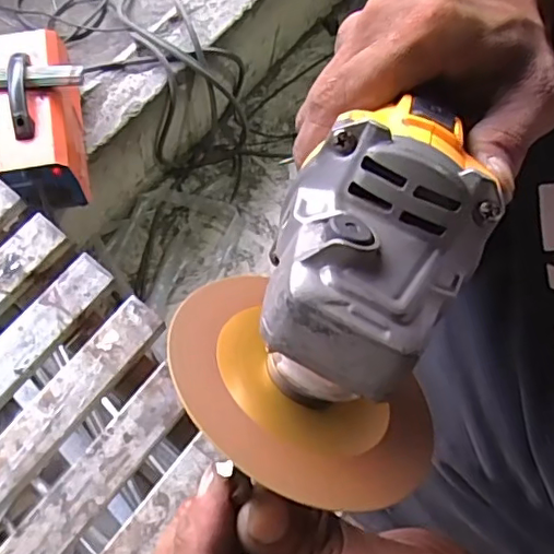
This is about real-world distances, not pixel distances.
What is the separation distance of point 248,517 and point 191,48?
1.300 meters

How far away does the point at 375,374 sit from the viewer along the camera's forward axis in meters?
0.186

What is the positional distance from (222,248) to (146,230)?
206 millimetres

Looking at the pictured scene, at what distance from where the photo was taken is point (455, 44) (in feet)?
0.800

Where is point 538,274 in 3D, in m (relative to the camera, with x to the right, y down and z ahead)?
(0.118, -0.002, 0.295)

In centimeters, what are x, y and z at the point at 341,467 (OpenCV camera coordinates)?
(1.9, 6.0, 20.4)

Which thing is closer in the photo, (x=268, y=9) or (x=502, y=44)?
(x=502, y=44)

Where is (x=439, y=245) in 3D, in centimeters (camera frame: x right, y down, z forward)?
(5.4, -1.2, 21.4)

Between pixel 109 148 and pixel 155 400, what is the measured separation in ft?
2.679

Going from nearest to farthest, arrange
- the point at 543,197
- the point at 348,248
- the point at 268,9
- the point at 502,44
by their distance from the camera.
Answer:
the point at 348,248 → the point at 502,44 → the point at 543,197 → the point at 268,9

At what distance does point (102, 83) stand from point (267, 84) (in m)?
0.581

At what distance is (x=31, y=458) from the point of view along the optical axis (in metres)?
0.601

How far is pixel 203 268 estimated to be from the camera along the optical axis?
1565 millimetres

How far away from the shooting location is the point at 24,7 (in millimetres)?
1455

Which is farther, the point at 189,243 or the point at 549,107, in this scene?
the point at 189,243

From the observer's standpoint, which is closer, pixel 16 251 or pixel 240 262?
pixel 16 251

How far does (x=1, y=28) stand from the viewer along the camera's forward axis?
1481 mm

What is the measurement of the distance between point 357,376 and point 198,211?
1.451m

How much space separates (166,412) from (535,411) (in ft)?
1.367

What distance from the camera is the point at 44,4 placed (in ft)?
4.801

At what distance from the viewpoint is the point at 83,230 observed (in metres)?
1.491

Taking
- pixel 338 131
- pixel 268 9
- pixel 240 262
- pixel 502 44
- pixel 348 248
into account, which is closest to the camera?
pixel 348 248

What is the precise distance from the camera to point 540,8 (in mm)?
284
